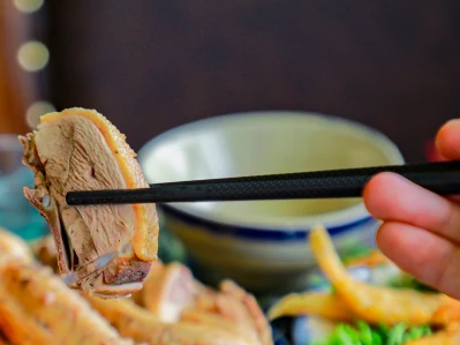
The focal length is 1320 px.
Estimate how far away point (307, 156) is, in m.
0.803
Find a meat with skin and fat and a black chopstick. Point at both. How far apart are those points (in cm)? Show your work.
Meat with skin and fat: at (90, 229), depth: about 52.1 cm
Black chopstick: at (342, 182), depth: about 48.0 cm
Gap in the image plane: about 9.4 cm
Depth gap = 52.1 - 48.0 = 4.1 cm
Distance = sqrt(gap in the image plane^2 + depth gap^2) = sqrt(9.4^2 + 4.1^2) = 10.3 cm
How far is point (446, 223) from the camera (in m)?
0.545
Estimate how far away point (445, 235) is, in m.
0.550
